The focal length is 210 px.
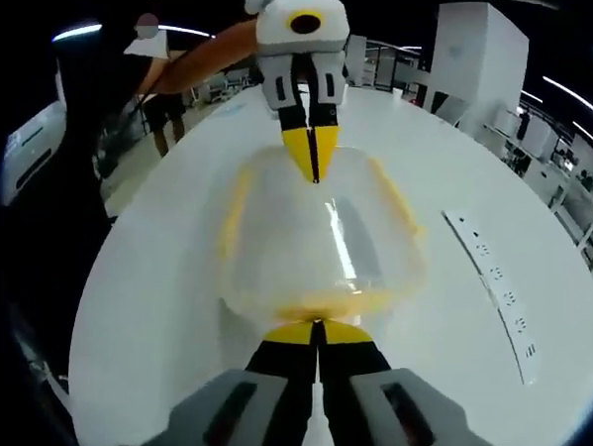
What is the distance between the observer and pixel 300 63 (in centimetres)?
16.6

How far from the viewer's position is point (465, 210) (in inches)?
10.94

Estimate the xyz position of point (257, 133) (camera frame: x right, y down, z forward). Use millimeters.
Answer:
(-108, -241, 522)

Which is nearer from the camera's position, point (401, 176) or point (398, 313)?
point (398, 313)

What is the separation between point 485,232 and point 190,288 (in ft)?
1.402

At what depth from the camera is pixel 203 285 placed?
20.0 cm

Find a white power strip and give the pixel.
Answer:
(498, 285)

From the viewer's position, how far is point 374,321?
16.6cm

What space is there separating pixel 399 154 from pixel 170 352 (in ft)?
1.772

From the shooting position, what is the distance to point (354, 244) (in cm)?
23.2

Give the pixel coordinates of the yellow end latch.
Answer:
[349,307]

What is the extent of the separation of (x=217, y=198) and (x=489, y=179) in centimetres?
64.9

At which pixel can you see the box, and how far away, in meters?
[319, 237], 0.241 meters

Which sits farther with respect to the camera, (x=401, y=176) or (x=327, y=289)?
(x=401, y=176)

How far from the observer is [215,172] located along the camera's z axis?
0.371 meters

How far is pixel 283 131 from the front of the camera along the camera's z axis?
0.167 meters

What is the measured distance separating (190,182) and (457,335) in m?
0.456

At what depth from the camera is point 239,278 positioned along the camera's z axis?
0.203 meters

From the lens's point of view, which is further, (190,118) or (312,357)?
(190,118)

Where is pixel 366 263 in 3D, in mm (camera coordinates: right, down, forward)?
(75, 43, 213)
